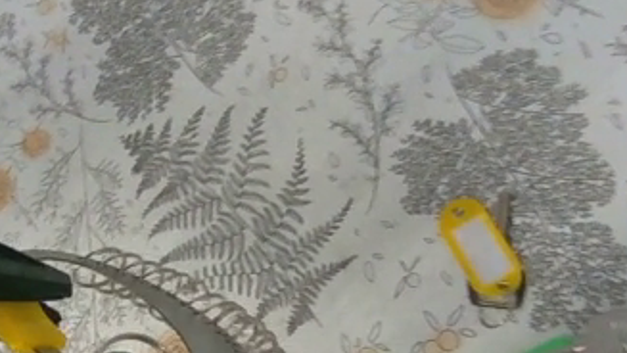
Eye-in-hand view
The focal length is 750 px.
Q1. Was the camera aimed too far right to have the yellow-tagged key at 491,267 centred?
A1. no

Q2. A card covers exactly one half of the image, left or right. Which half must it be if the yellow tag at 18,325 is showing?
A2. right

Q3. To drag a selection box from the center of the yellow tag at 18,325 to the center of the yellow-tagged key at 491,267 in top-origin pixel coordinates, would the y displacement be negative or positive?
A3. negative

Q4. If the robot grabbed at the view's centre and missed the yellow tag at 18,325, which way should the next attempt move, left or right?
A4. left

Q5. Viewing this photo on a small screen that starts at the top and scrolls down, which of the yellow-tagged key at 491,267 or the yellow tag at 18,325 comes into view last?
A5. the yellow tag

